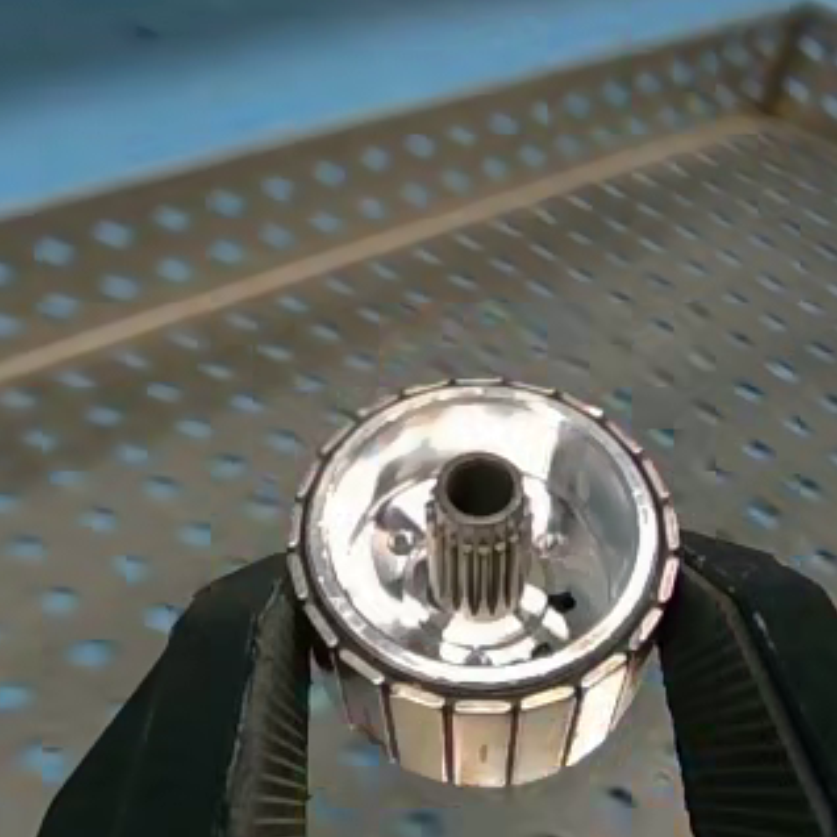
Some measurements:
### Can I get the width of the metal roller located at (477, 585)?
1.4 inches.

